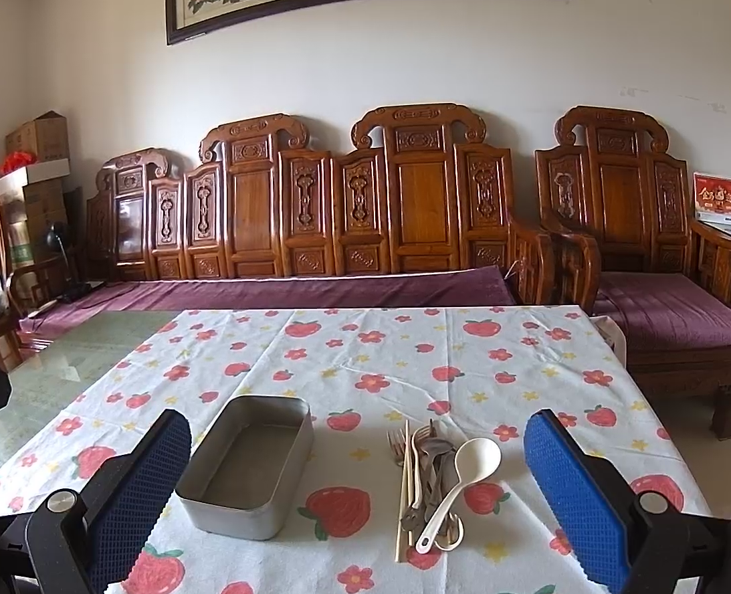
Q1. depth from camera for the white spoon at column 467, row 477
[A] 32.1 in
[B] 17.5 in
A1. [B]

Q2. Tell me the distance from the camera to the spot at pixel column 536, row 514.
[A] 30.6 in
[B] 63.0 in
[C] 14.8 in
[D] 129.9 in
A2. [C]

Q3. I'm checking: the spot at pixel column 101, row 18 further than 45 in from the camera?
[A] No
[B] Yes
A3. [B]

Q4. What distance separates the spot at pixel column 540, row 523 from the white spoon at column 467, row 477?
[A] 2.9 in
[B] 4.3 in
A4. [B]

